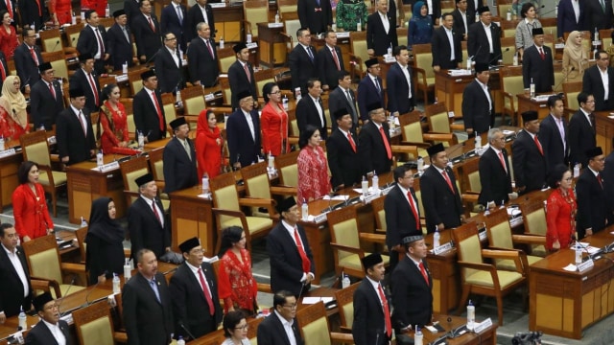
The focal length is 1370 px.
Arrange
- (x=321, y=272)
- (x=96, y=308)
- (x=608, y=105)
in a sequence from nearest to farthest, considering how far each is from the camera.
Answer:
(x=96, y=308), (x=321, y=272), (x=608, y=105)

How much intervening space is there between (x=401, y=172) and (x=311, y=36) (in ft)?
24.5

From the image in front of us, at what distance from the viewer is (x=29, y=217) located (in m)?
14.3

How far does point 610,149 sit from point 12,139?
304 inches

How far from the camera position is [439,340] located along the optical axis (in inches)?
476

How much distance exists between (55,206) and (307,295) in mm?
4691

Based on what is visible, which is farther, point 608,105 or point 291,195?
point 608,105

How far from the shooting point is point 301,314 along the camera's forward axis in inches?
471

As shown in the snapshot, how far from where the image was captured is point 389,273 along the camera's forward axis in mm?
13867

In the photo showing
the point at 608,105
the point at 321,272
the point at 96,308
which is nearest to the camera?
the point at 96,308

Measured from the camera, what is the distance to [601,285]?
13.7 m

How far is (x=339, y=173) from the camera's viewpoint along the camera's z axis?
1569cm

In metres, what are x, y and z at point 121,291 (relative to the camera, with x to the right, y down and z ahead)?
(-1.67, 1.07, 12.36)

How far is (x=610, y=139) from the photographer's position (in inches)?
711

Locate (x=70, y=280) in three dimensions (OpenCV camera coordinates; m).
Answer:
(-2.36, 1.08, 13.71)

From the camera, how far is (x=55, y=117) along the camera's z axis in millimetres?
17891

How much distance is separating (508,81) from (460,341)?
323 inches

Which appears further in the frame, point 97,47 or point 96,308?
point 97,47

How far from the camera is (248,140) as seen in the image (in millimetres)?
16453

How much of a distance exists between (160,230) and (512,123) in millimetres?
7374

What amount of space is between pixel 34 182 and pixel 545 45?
8.68 m

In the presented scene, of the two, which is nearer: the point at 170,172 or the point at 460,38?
the point at 170,172

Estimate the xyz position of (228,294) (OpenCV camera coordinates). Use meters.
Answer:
(-0.71, 1.10, 12.41)
